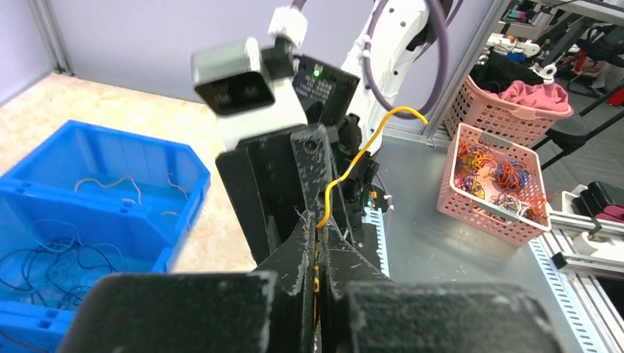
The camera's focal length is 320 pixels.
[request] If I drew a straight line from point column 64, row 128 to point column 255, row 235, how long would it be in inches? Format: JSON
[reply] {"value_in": 19.8}
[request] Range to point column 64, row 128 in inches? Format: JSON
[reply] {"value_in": 20.2}
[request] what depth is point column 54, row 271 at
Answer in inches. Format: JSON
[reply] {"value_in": 17.8}
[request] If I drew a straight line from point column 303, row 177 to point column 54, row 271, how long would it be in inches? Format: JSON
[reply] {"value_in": 18.4}
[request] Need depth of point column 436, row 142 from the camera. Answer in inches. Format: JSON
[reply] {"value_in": 36.2}
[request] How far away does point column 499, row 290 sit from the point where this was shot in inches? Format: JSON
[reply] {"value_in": 1.3}
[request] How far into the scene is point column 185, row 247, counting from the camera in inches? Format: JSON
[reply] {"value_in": 20.9}
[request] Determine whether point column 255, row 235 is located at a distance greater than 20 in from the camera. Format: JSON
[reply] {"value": false}
